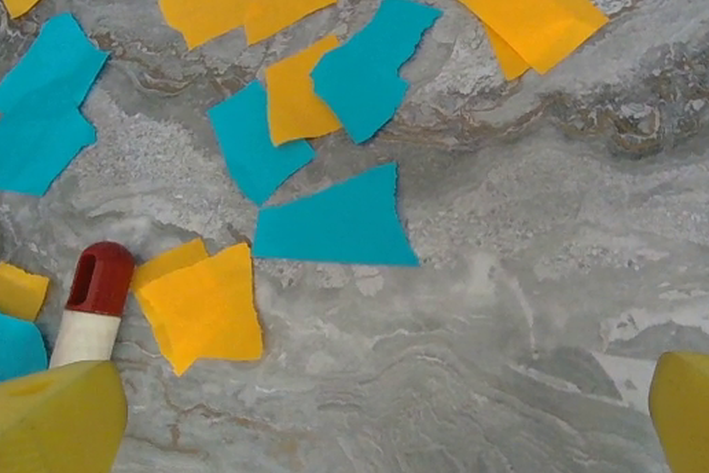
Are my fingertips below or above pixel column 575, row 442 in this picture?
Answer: Above
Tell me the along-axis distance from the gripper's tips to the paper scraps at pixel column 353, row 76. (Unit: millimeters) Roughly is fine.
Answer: Around 182 millimetres
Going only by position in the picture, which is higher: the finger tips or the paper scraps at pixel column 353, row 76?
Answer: The paper scraps at pixel column 353, row 76
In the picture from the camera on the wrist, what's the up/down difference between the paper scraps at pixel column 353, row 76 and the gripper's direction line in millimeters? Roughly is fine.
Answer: Up 7 millimetres
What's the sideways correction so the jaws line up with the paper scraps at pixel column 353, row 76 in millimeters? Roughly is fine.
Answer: Left 14 millimetres
